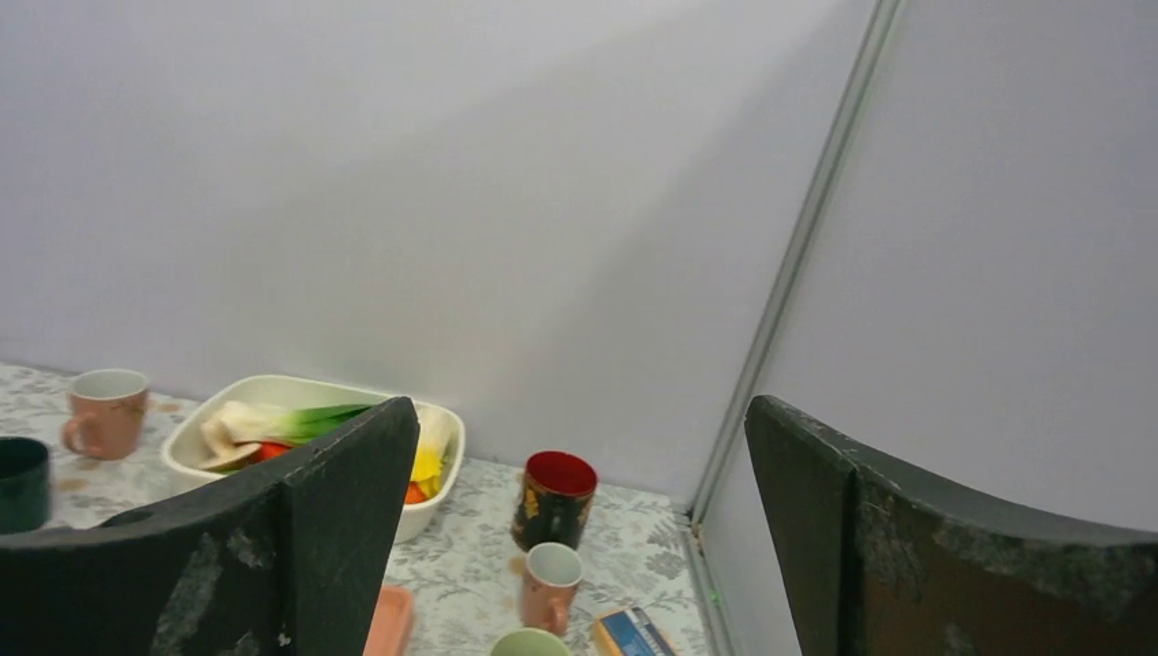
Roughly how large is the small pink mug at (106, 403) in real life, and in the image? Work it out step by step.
Physical size: about 11.7 cm
Edge pixels: (98, 458), (111, 369)
Size in the image = sqrt((111 - 98)^2 + (458 - 369)^2) = 90 px
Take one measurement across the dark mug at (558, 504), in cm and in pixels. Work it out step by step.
Physical size: about 9.4 cm
Edge pixels: (520, 495), (588, 512)
Size in the image = sqrt((588 - 520)^2 + (512 - 495)^2) = 70 px
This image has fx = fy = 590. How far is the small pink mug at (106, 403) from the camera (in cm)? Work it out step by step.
Distance = focal length * physical size / size in the image = 590 * 11.7 / 90 = 76.7 cm
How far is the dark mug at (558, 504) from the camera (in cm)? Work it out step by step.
Distance = focal length * physical size / size in the image = 590 * 9.4 / 70 = 79.2 cm
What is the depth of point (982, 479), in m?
0.48
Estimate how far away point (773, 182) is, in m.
0.86
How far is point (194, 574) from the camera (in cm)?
6.6
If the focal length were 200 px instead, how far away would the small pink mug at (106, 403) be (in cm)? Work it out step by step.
Distance = focal length * physical size / size in the image = 200 * 11.7 / 90 = 26.0 cm
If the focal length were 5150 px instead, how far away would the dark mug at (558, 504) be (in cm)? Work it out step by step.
Distance = focal length * physical size / size in the image = 5150 * 9.4 / 70 = 691.6 cm
